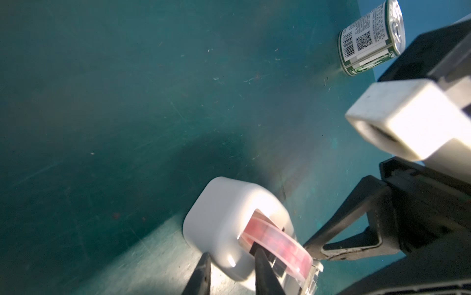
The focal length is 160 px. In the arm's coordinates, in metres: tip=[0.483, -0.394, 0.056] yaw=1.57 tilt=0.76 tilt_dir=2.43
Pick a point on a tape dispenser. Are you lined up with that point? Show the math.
Tape dispenser: pixel (219, 209)
Going straight down, the gripper lands at: (234, 244)
Gap right in the picture ≈ -0.004 m
Gap up in the picture ≈ 0.017 m
Picture right, in the arm's axes = (cos(yaw), sin(yaw)) = (cos(1.57), sin(1.57)) = (0.001, 1.000)
Picture up, in the arm's axes = (-sin(yaw), cos(yaw)) = (-1.000, 0.001)
Move = gap right * picture right + gap up * picture up = -0.004 * (0.001, 1.000) + 0.017 * (-1.000, 0.001) = (-0.017, -0.004) m
Goal = tip + move = (0.483, -0.394) + (-0.017, -0.004) = (0.466, -0.398) m
Length of the move = sqrt((-0.017)^2 + (-0.004)^2) = 0.017 m
Lined up (within 0.02 m)? 0.017 < 0.02, so yes
